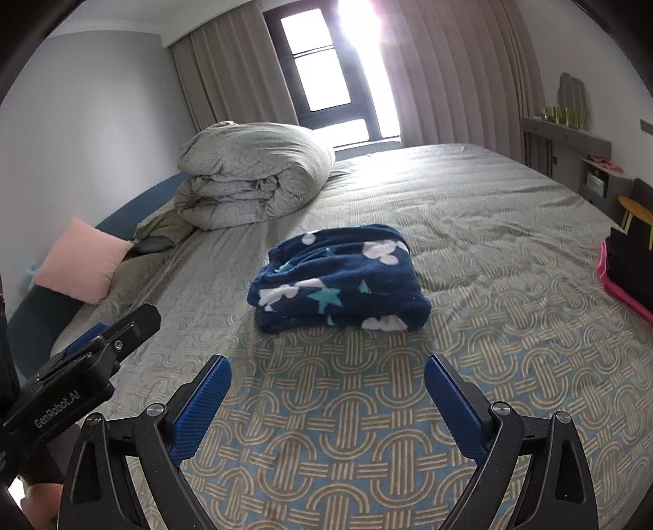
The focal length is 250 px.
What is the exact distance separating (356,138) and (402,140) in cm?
45.3

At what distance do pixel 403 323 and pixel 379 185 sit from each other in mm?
680

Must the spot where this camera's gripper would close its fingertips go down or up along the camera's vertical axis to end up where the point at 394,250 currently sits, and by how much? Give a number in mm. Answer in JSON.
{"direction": "up", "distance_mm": 91}

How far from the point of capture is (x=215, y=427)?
0.278 meters

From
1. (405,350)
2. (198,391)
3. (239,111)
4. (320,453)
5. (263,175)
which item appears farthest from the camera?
(239,111)

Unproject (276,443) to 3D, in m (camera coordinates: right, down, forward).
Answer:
(-0.061, 0.188, 0.249)

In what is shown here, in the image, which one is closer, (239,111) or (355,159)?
(355,159)

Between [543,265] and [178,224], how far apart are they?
50.71 inches

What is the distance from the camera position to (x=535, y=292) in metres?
0.301

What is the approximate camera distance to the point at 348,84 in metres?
1.729

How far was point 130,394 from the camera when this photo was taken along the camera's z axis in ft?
1.187

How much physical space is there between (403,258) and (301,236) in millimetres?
213

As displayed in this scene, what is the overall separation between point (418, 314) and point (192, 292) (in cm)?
56.7

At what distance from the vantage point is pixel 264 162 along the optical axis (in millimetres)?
775

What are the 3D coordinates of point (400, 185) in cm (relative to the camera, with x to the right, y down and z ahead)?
(25.2, -34.4, 80.7)

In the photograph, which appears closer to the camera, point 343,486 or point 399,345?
point 343,486

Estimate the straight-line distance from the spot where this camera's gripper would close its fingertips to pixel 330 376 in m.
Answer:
0.199

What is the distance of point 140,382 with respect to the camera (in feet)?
1.266

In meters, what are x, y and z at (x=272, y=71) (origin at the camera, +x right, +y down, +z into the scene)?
(-0.472, -1.803, 1.525)

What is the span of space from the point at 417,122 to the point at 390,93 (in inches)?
15.40

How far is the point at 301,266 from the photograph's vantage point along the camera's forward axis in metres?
0.405

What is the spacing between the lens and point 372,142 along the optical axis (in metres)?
2.007

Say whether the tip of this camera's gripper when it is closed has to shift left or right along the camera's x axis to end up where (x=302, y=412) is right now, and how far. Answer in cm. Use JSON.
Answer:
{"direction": "left", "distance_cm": 3.3}

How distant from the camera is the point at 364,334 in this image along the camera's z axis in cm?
35.0

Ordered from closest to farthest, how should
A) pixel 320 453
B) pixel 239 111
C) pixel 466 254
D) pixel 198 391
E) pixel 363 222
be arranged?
1. pixel 198 391
2. pixel 320 453
3. pixel 466 254
4. pixel 363 222
5. pixel 239 111

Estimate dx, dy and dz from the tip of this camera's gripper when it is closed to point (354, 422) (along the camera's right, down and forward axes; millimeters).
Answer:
(27, 119, 121)
